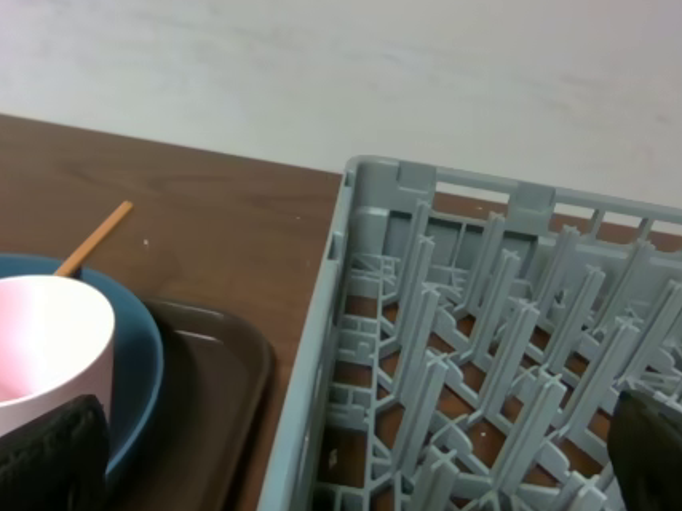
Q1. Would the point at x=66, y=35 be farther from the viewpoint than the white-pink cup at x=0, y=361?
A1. yes

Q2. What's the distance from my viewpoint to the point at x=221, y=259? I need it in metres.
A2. 0.42

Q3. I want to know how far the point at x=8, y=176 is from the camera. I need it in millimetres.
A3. 486

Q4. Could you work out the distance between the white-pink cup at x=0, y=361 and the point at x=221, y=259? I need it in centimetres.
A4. 20

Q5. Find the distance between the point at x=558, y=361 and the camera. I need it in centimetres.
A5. 36

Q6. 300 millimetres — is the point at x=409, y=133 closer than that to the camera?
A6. no

